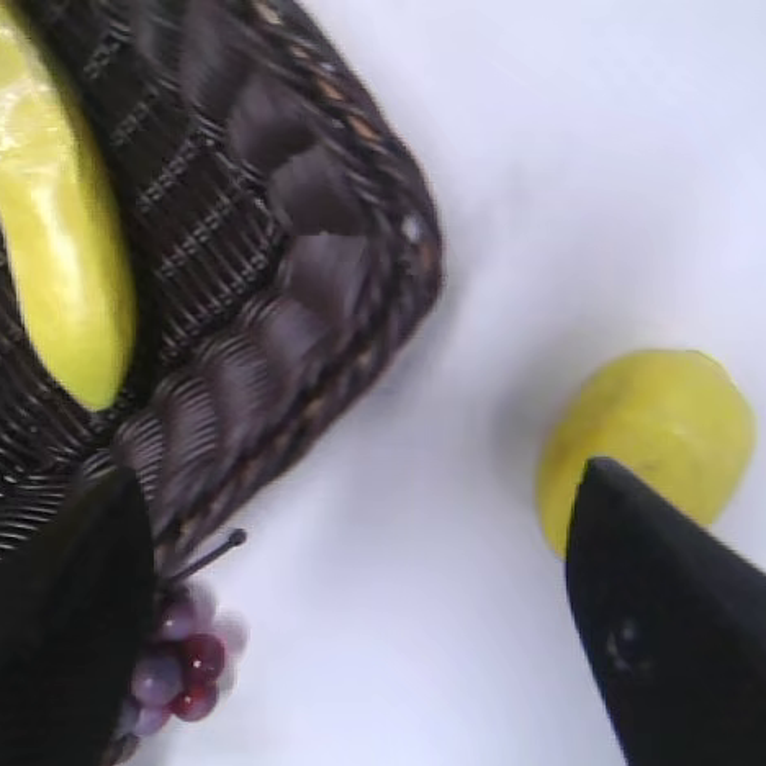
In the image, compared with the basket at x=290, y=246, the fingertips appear lower.
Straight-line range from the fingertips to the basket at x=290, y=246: 15.3 centimeters.
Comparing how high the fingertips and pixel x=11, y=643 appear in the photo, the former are higher.
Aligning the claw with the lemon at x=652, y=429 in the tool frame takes 8.8 centimeters right and 4.6 centimeters down.
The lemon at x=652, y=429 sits 15.0 centimeters from the gripper's fingertips.
